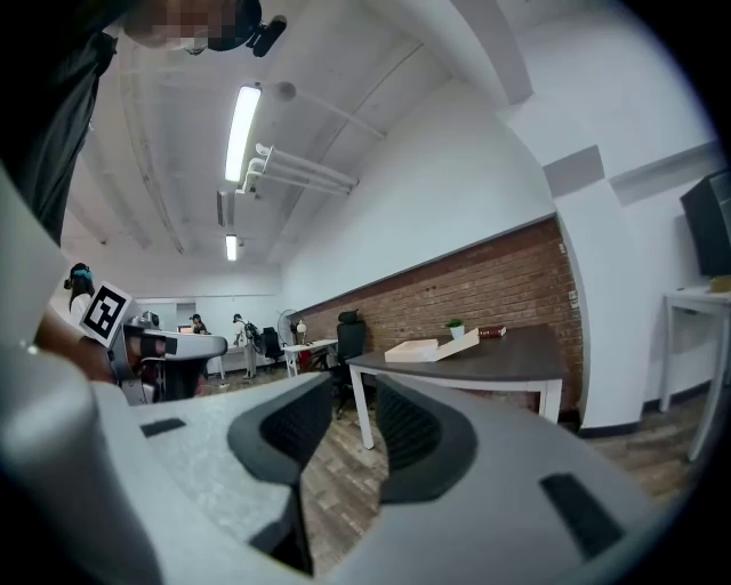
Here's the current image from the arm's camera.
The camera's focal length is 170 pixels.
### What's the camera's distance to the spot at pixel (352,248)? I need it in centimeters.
224.2 centimeters

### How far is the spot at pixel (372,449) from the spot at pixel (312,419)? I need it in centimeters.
154.1 centimeters

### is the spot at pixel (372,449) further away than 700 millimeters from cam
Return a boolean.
True

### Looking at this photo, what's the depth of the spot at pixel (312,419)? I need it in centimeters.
8.5 centimeters

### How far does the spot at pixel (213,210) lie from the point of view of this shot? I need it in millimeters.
2519 millimeters

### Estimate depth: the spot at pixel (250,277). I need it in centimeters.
455.3 centimeters

